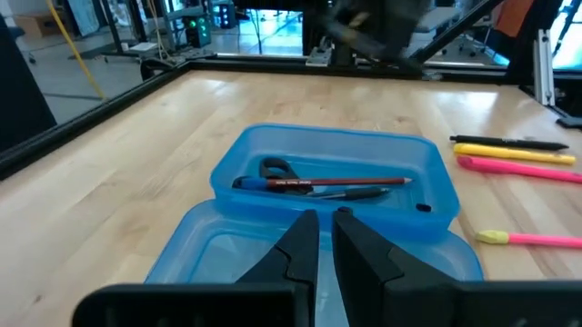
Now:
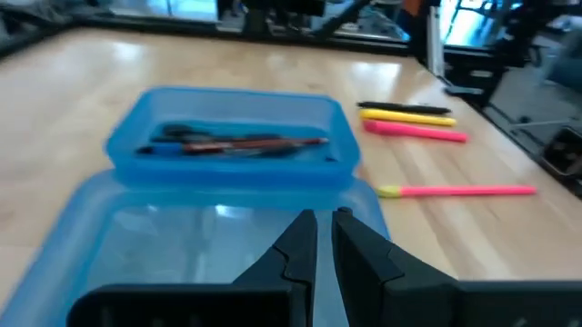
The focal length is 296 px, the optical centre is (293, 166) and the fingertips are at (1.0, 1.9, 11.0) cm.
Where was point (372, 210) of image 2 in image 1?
[470, 268]
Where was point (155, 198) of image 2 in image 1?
[247, 229]
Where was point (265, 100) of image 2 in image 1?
[355, 136]
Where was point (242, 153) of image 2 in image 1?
[325, 196]
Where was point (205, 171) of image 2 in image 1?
[290, 209]
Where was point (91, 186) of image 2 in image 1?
[196, 213]
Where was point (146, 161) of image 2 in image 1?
[239, 194]
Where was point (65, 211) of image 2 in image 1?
[174, 232]
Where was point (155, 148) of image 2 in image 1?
[243, 182]
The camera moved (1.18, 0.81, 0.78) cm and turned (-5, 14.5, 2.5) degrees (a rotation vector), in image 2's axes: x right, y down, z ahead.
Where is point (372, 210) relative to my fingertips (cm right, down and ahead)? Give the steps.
Same point in image 1: (470, 268)
Lens distortion: small, but the shift is too small to rely on once the turn is undone
Estimated depth ~ 25.2 cm
Right of the camera = (x - centre x) * depth / focal length = (372 - 293) * 25.2 / 296 = 6.7 cm
Down from the camera = (y - centre y) * depth / focal length = (210 - 166) * 25.2 / 296 = 3.7 cm
Offset = (right, down, depth) - fingertips = (6.7, 3.7, 25.2) - (1.0, 1.9, 11.0) = (5.7, 1.8, 14.2) cm
Between the fingers? no
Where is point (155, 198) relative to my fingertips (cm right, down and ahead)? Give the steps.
Same point in image 1: (247, 229)
Lens distortion: small, but the shift is too small to rely on once the turn is undone
Estimated depth ~ 24.0 cm
Right of the camera = (x - centre x) * depth / focal length = (155 - 293) * 24.0 / 296 = -11.2 cm
Down from the camera = (y - centre y) * depth / focal length = (198 - 166) * 24.0 / 296 = 2.6 cm
Offset = (right, down, depth) - fingertips = (-11.2, 2.6, 24.0) - (1.0, 1.9, 11.0) = (-12.2, 0.7, 13.0) cm
Between the fingers? no
